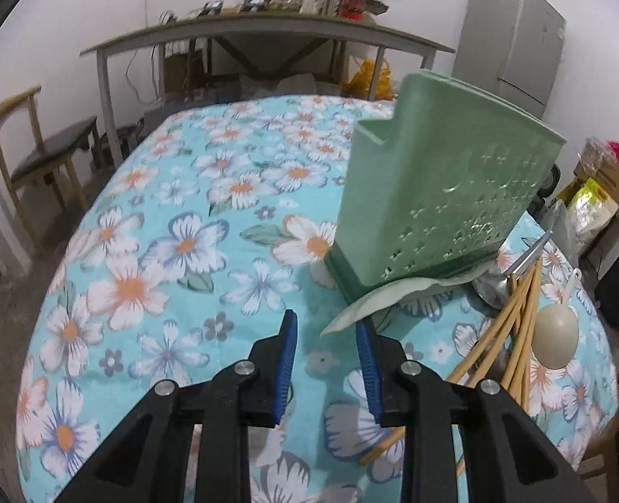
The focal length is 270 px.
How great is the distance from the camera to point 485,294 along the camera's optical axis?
0.574 feet

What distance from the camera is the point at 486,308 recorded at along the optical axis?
169mm

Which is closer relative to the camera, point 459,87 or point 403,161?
point 459,87

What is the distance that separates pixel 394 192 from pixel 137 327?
0.16m

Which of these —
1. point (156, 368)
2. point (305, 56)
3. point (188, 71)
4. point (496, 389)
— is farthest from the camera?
point (305, 56)

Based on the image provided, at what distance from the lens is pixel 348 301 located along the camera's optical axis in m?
0.17

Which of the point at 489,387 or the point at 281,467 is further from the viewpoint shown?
the point at 281,467

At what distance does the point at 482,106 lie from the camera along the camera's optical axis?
0.08m

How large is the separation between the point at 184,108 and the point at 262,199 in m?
0.88

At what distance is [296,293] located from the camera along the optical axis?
0.550 ft

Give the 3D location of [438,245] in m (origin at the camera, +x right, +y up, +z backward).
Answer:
(0.083, 0.004, -0.155)

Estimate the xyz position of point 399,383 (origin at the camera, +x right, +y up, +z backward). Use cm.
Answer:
(2.8, -4.1, -7.2)

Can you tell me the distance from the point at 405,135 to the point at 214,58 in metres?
1.95

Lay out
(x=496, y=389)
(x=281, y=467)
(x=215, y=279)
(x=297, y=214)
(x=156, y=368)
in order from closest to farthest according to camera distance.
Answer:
1. (x=496, y=389)
2. (x=281, y=467)
3. (x=156, y=368)
4. (x=215, y=279)
5. (x=297, y=214)

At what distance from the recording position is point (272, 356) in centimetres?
8.7

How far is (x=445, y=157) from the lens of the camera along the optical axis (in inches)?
3.86

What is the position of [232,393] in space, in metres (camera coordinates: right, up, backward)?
(-0.022, -0.040, -0.066)

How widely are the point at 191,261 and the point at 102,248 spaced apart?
0.09 meters

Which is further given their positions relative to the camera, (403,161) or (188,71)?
(188,71)

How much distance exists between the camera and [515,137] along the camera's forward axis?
0.339ft

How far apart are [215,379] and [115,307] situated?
0.399ft

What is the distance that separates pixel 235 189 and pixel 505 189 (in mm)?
228

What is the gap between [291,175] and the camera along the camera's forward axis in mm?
268
